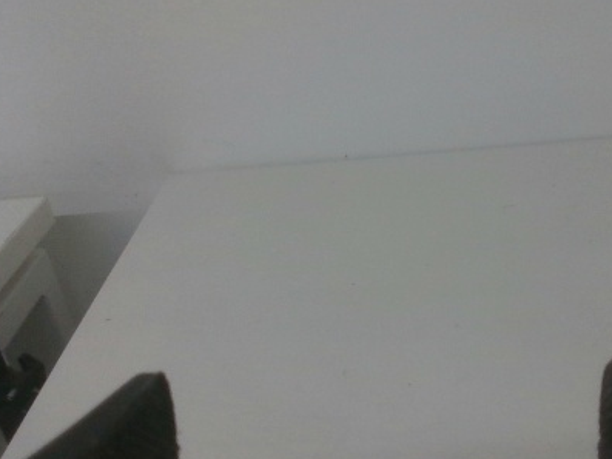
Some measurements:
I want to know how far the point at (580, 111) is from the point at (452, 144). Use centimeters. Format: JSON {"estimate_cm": 11.4}
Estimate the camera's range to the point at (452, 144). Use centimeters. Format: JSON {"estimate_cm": 62.0}
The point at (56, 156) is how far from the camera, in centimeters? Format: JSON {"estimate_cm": 66.6}
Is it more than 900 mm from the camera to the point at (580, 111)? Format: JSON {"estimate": false}
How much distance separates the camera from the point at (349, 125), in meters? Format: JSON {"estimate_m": 0.623}
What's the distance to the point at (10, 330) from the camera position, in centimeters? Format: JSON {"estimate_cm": 56.8}
